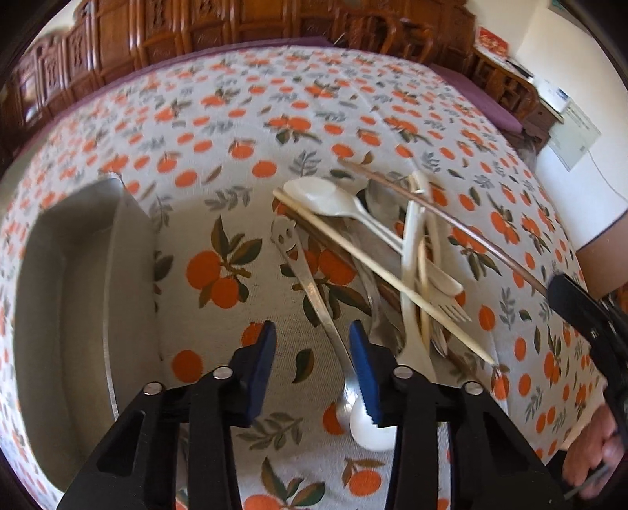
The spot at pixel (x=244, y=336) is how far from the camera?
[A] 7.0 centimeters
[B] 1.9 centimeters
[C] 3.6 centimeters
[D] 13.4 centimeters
[D]
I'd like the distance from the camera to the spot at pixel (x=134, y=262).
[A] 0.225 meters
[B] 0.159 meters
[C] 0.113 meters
[C]
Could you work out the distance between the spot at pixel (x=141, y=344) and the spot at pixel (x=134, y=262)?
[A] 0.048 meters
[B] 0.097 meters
[A]
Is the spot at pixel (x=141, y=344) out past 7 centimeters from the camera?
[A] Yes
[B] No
[A]
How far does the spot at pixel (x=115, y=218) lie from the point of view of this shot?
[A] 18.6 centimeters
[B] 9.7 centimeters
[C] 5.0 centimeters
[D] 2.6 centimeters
[B]
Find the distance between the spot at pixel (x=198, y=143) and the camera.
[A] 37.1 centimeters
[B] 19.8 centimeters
[B]
